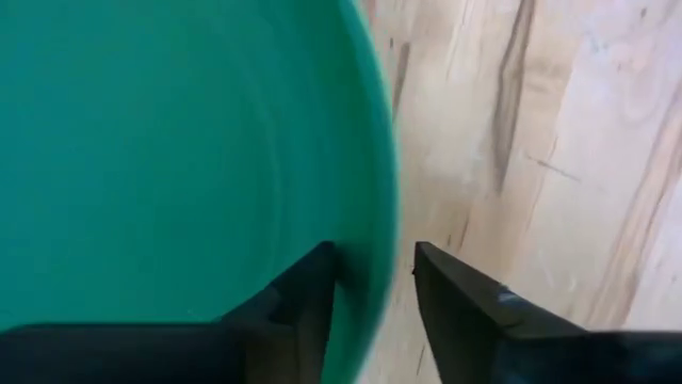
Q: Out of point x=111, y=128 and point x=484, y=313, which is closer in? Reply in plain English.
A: Point x=111, y=128 and point x=484, y=313 differ in depth, and the closer of them is point x=484, y=313.
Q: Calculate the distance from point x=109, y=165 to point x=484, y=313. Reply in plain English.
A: The segment joining point x=109, y=165 and point x=484, y=313 has a length of 13.9 cm.
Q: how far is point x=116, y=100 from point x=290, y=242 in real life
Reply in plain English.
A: The distance of point x=290, y=242 from point x=116, y=100 is about 8.4 cm.
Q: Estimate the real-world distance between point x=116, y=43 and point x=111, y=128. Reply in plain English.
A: Going straight from point x=116, y=43 to point x=111, y=128 covers 3.1 cm.
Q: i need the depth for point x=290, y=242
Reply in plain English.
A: The depth of point x=290, y=242 is 13.7 cm.
